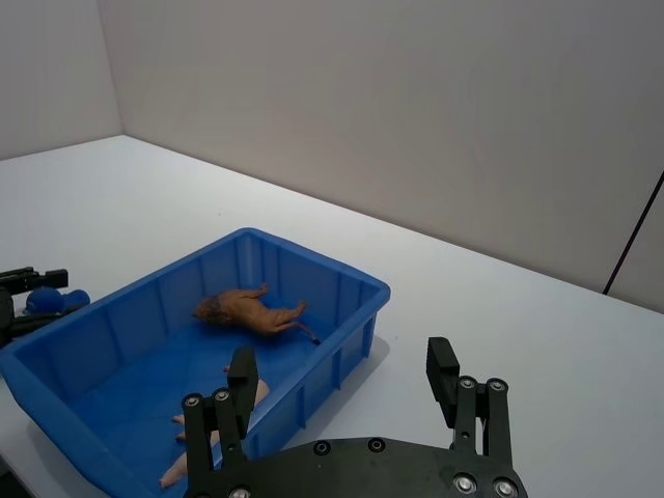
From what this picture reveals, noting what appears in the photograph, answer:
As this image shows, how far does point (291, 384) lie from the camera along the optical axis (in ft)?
0.860

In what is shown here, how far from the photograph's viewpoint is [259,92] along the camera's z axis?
0.641 meters

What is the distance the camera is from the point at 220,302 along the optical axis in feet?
1.258

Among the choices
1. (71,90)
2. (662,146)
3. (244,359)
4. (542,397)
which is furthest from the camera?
(71,90)

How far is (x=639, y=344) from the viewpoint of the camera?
1.319 ft

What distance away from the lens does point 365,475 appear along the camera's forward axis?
0.103 m

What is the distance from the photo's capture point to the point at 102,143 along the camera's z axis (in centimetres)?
83.3

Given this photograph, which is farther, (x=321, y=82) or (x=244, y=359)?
(x=321, y=82)

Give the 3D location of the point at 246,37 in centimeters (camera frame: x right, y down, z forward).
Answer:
(-12.5, -31.8, 60.8)

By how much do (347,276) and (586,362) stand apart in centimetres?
24.1

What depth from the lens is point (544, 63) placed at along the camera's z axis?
423 millimetres

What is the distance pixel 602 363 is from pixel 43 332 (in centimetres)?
47.2

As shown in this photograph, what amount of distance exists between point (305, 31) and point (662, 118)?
0.426 m

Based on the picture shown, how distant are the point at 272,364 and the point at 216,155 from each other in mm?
508

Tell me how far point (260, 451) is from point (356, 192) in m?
0.430

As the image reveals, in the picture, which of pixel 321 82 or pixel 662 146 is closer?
pixel 662 146

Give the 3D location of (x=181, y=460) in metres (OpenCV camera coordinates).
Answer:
(-0.100, 0.142, 0.273)

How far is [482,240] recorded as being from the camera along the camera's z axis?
1.786 ft

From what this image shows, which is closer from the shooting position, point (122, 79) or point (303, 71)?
point (303, 71)

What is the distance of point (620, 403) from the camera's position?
1.127ft

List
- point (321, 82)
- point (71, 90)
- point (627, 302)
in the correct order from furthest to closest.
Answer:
point (71, 90)
point (321, 82)
point (627, 302)

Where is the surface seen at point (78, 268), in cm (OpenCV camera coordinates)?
(-29.7, 2.2, 47.9)

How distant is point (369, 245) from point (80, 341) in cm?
34.9
